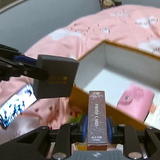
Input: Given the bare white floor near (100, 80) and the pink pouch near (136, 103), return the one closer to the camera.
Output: The pink pouch
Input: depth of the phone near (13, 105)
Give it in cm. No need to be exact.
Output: 35 centimetres
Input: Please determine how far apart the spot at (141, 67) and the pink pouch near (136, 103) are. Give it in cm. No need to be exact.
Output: 15 centimetres
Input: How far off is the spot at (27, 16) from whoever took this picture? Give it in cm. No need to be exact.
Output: 132 centimetres
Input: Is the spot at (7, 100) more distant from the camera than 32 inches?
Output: Nope
